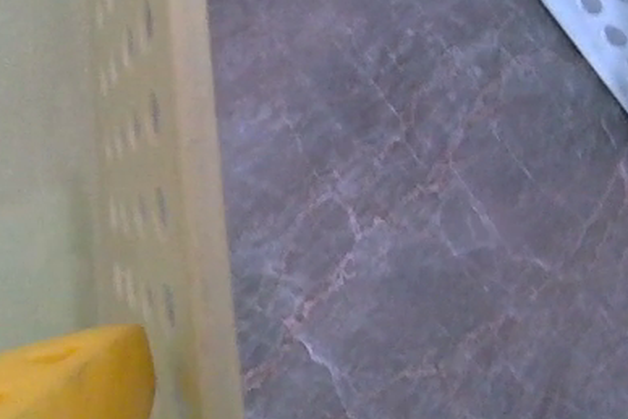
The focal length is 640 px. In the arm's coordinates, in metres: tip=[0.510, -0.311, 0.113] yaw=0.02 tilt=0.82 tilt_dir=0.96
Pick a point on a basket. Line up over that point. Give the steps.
Basket: at (59, 209)
Going straight down, the gripper lands at: (242, 303)
Offset right in the image ≈ -0.045 m
Offset up in the image ≈ 0.024 m
Image right, in the arm's axes = (cos(yaw), sin(yaw)) = (cos(0.02), sin(0.02)) = (1.000, 0.020)
Image up, in the arm's axes = (-sin(yaw), cos(yaw)) = (-0.020, 1.000)
Move = offset right · image right + offset up · image up = -0.045 · (1.000, 0.020) + 0.024 · (-0.020, 1.000) = (-0.045, 0.023) m
New position = tip + move = (0.510, -0.311) + (-0.045, 0.023) = (0.465, -0.288) m
Length of the move = √((-0.045)² + 0.023²) = 0.051 m
Lined up before the move (within 0.02 m)? 0.051 ≥ 0.02, so no
